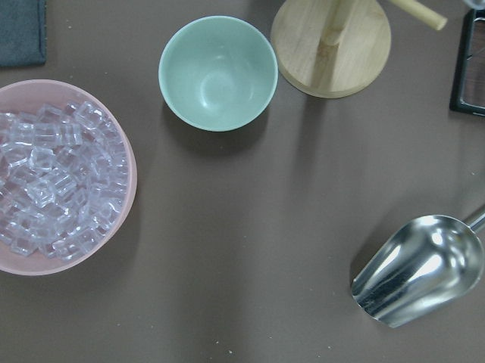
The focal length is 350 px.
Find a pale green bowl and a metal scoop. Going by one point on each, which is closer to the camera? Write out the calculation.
Pale green bowl: pixel (217, 72), depth ≈ 44.3 cm
Metal scoop: pixel (417, 268), depth ≈ 39.7 cm
Comparison: 39.7 < 44.3
Closer to the camera: metal scoop
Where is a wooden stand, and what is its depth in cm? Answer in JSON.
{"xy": [331, 45], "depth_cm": 43.5}
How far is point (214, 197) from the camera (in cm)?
43.9
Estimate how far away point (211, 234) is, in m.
0.435
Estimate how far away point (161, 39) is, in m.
0.458
